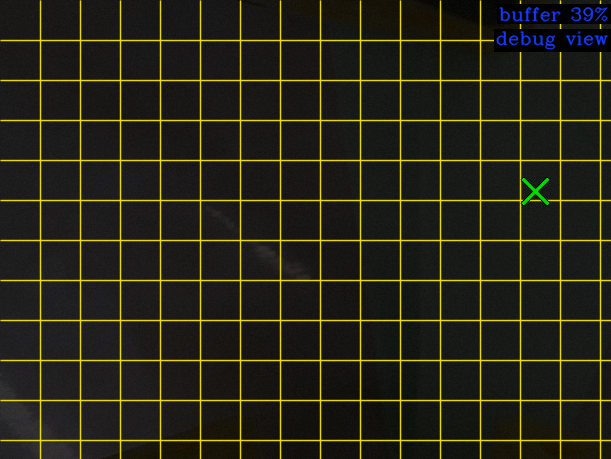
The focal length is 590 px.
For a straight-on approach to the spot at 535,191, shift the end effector 3.4 cm to the right and 2.6 cm up.
